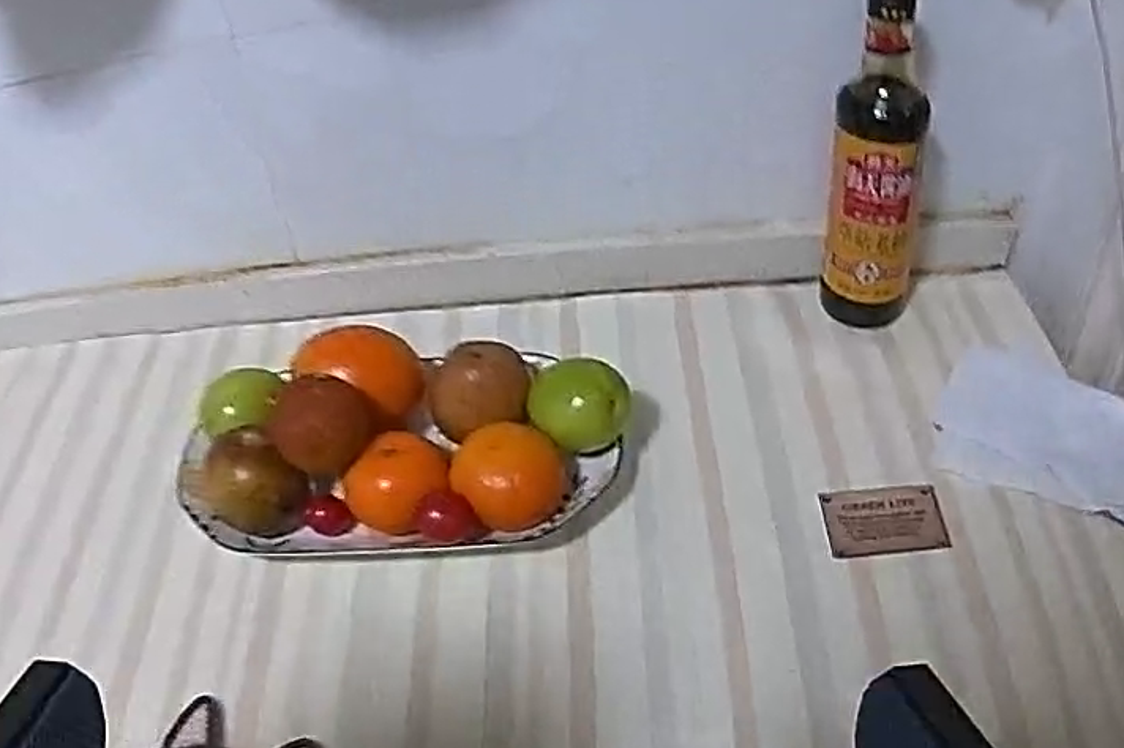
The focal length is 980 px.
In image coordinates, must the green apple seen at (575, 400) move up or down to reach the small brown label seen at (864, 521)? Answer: Down.
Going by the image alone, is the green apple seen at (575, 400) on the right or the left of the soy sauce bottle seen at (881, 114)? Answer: Left.
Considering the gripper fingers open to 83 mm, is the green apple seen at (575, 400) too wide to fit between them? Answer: No.
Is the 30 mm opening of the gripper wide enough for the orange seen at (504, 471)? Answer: No.
